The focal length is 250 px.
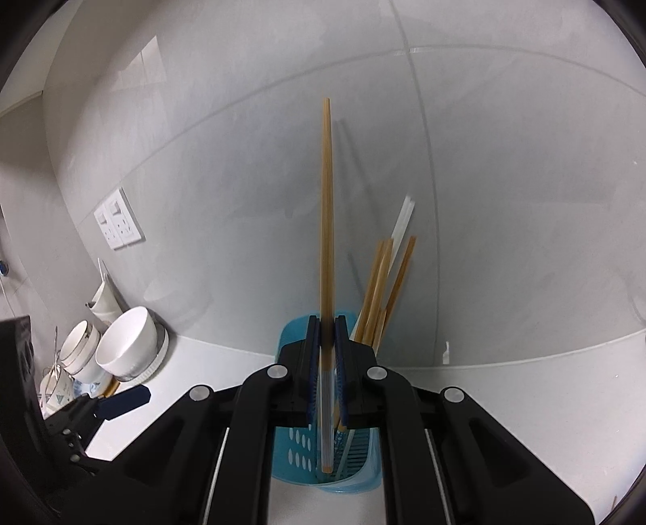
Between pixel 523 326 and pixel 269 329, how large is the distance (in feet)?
1.038

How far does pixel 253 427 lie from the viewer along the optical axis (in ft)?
0.166

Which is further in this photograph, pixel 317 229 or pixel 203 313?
pixel 203 313

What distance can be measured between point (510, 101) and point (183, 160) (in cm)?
28.4

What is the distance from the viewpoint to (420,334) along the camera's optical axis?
250 millimetres

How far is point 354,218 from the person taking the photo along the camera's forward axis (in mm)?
194

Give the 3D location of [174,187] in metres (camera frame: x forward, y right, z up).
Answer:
(0.226, -0.170, 0.083)

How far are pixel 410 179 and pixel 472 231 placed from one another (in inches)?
2.55

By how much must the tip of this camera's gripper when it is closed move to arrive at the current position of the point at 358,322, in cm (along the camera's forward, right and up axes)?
(4.3, 2.0, -0.6)

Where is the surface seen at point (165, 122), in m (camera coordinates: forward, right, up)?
(0.180, -0.166, 0.142)

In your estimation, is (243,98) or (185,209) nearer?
(243,98)

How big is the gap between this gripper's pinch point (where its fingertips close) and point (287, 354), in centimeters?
4.2

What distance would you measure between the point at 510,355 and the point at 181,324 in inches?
21.81

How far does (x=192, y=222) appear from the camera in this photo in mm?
247

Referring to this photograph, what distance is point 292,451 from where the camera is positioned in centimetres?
16.7

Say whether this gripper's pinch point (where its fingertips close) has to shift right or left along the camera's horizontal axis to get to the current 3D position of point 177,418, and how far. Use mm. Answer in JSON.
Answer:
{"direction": "left", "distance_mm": 44}

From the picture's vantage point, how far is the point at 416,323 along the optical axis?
24.3 centimetres

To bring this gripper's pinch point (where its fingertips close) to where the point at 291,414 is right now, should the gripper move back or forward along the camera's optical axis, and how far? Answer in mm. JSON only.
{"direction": "back", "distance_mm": 67}

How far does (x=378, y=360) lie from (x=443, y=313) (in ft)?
0.381

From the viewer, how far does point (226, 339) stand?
1.275 feet

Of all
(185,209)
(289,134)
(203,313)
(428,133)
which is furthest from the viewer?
(203,313)

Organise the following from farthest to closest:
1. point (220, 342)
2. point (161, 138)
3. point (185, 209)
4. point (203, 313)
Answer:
point (220, 342), point (203, 313), point (185, 209), point (161, 138)

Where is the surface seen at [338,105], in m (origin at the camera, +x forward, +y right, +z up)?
(0.145, 0.006, 0.107)

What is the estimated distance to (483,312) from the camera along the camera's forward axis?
21.1 cm

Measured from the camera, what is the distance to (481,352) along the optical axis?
0.797 ft

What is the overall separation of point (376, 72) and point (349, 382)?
0.171 metres

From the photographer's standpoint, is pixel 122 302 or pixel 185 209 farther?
pixel 122 302
